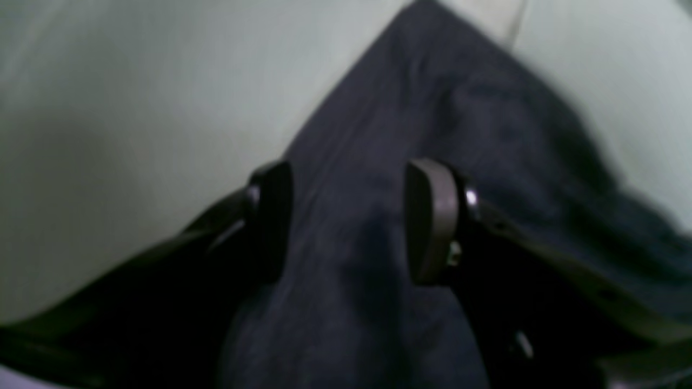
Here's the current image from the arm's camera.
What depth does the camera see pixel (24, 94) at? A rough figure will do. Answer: approx. 14 cm
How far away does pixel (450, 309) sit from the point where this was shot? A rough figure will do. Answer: approx. 14 cm
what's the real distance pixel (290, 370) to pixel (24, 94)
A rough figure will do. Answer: approx. 19 cm
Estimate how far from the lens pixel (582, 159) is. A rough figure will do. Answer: approx. 17 cm
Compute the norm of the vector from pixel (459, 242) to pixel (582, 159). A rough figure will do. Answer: approx. 14 cm
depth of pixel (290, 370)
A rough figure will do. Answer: approx. 13 cm
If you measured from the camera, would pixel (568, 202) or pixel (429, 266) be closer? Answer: pixel (429, 266)
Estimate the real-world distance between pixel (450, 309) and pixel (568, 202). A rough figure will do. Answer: approx. 9 cm
